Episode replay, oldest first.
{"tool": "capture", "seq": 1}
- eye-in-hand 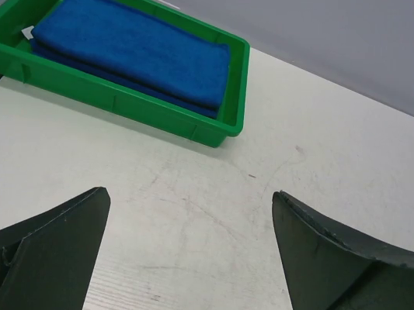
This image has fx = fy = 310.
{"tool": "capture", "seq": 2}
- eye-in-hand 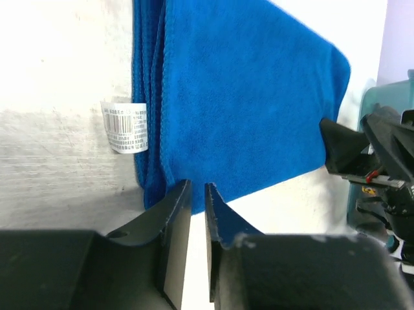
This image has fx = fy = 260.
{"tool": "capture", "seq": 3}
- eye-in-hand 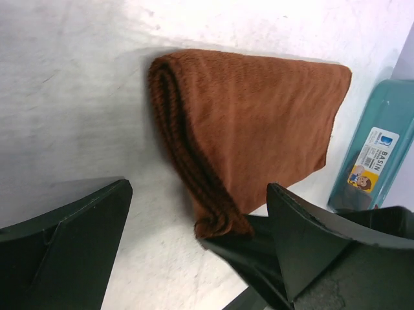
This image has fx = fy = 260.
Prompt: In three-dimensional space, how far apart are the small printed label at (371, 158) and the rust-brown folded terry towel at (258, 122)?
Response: Approximately 15.8 inches

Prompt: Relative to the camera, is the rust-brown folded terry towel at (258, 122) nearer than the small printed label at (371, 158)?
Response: Yes

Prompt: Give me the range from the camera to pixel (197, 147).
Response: Approximately 6.2 inches

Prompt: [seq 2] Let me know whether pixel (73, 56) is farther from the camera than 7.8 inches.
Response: No

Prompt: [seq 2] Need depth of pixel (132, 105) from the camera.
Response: Approximately 5.1 inches

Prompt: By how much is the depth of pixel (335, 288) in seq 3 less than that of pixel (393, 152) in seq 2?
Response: 7.7 inches

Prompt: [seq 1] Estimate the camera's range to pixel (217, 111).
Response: Approximately 19.9 inches

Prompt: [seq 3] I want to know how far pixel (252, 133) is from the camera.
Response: Approximately 8.2 inches

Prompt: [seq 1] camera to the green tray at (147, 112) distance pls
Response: Approximately 17.2 inches

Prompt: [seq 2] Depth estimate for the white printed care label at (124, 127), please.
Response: Approximately 5.1 inches

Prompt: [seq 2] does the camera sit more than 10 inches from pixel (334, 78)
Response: Yes

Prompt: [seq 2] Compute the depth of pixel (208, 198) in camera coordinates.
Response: Approximately 4.4 inches

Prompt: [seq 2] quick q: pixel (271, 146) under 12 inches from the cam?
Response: Yes

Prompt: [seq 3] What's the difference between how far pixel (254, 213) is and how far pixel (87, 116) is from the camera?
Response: Approximately 7.1 inches

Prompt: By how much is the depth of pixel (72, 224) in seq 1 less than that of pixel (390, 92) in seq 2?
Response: 14.8 inches

